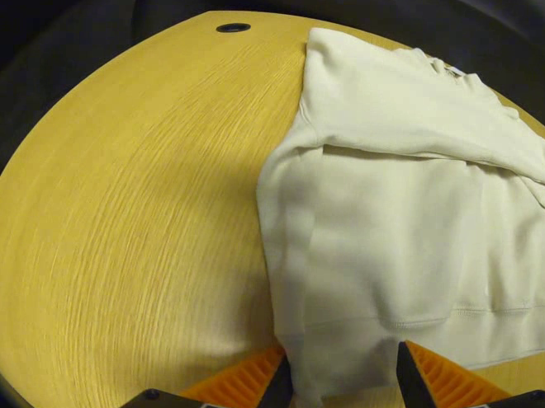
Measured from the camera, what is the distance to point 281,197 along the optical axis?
170 millimetres

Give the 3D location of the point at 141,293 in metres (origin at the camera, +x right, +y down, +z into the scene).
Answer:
(-0.085, 0.056, 0.141)

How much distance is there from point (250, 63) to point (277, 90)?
74 mm

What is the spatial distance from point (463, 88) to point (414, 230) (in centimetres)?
33.2

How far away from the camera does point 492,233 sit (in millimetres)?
162

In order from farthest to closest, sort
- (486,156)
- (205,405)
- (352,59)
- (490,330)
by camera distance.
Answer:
1. (352,59)
2. (486,156)
3. (490,330)
4. (205,405)

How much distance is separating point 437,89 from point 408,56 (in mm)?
128

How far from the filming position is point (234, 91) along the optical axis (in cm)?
23.4

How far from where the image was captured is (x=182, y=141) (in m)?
0.20

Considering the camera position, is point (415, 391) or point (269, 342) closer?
point (415, 391)

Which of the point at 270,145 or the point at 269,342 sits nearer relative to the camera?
the point at 269,342

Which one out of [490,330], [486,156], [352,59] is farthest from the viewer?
[352,59]

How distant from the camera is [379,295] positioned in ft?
0.45

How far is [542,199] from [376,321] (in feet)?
0.92

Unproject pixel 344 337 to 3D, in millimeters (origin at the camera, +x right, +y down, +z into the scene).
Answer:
(36, 85, 126)

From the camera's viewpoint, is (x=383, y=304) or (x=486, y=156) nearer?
(x=383, y=304)

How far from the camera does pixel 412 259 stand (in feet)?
0.49

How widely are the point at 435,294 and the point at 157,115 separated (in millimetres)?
274

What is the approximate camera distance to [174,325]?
0.438 ft

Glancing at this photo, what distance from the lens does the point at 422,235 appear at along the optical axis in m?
0.16

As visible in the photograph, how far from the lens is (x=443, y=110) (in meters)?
0.22

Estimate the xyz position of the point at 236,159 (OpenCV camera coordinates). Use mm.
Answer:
(-27, -37, 191)

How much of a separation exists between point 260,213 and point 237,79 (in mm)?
174
